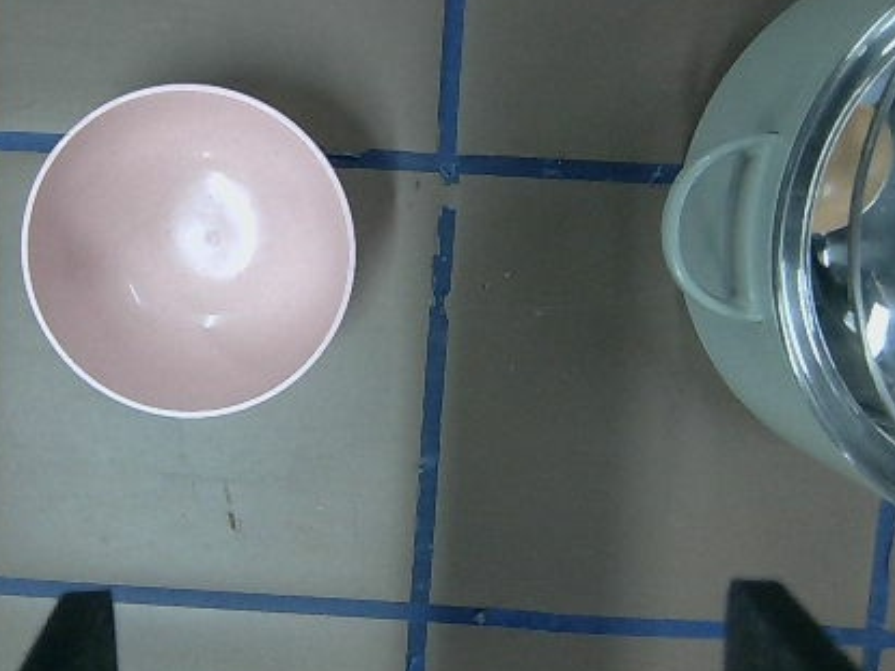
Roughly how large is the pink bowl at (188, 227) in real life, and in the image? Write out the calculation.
Physical span ~ 14.8 cm
Edges: (188, 85), (188, 415)
Span in pixels = 415 - 85 = 330 px
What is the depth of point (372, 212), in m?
0.508
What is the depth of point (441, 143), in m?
0.502
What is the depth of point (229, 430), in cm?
52.2
